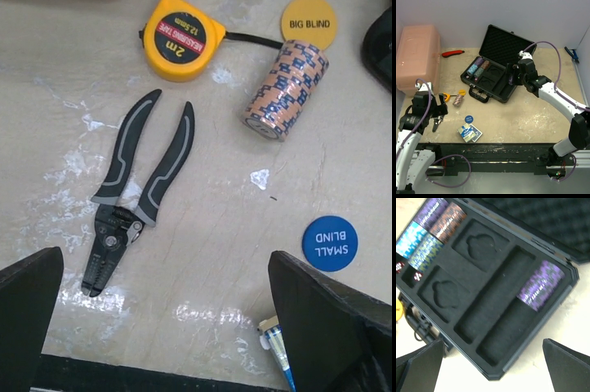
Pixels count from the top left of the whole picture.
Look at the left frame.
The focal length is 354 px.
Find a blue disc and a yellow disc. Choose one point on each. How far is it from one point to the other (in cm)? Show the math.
Blue disc: at (331, 243), depth ≈ 30.5 cm
Yellow disc: at (308, 25), depth ≈ 29.5 cm
Gap in the image plane ≈ 18.6 cm
Depth gap = 30.5 − 29.5 = 1.0 cm
Straight-line distance = √(gap in the image plane² + depth gap²) = √(18.6² + 1.0²) = 18.6 cm
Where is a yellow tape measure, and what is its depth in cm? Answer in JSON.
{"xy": [183, 38], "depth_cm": 27.2}
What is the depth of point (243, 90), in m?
0.297
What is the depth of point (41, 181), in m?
0.290
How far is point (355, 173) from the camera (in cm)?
30.7
